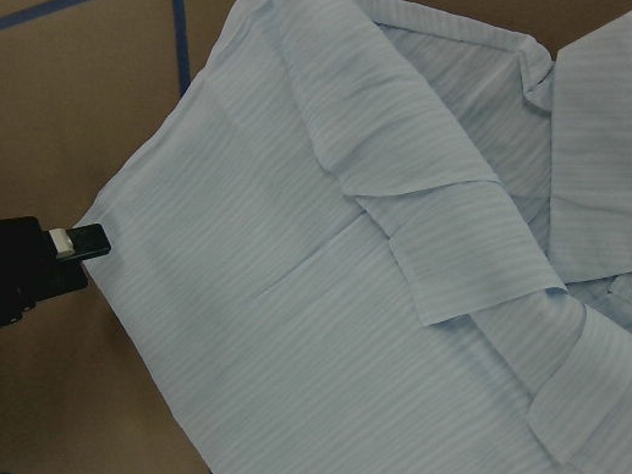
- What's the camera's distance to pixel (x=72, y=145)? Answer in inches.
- 17.5 inches
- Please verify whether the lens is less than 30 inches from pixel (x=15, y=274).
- Yes
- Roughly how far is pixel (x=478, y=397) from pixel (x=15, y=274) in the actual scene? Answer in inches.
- 11.0 inches
